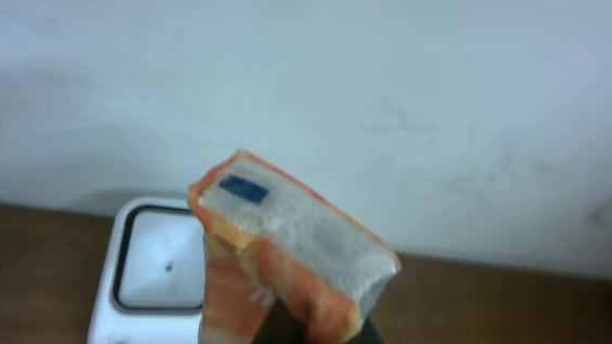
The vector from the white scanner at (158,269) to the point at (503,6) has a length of 33 centimetres.
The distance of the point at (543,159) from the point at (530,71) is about 12 centimetres.
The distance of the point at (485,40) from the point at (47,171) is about 40 centimetres.
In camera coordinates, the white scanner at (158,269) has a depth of 28 centimetres.
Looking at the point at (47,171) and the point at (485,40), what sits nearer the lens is the point at (485,40).
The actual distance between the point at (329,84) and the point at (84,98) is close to 19 centimetres.
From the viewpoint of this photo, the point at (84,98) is 28 centimetres away.
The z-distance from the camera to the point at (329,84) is 28 centimetres.
